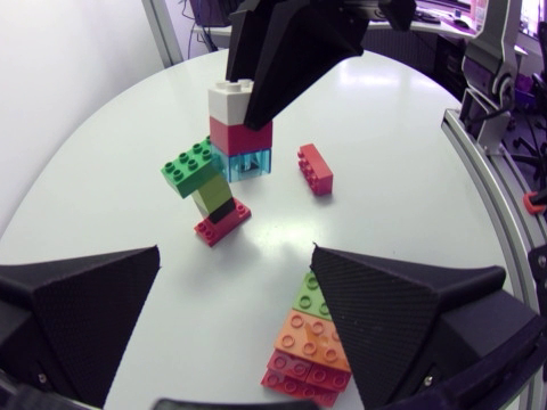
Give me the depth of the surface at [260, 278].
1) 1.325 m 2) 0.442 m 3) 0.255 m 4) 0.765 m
3)
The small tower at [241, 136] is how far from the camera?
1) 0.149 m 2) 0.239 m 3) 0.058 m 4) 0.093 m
1)
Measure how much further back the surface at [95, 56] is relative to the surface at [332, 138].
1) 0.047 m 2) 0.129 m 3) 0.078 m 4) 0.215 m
4)
